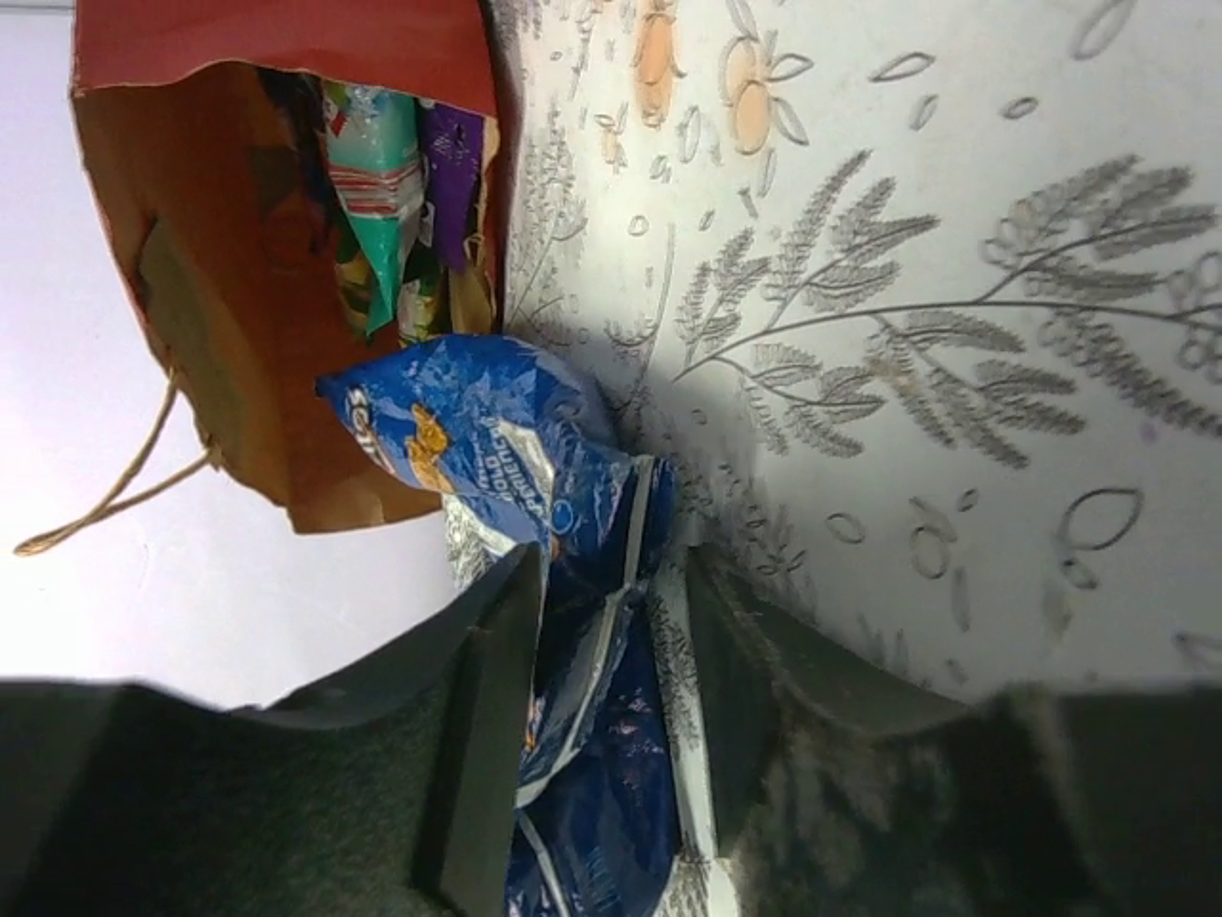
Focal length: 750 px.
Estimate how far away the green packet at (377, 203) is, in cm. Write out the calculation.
Physical span ≈ 3.5 cm
Edges: (343, 207), (423, 198)
Span in the image = √((423 - 343)² + (207 - 198)²) = 81 px
Depth = focal length · physical span / span in the image = 750 · 3.5 / 81 = 32.4 cm
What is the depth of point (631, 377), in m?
0.177
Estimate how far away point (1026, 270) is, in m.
0.068
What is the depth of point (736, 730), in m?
0.092
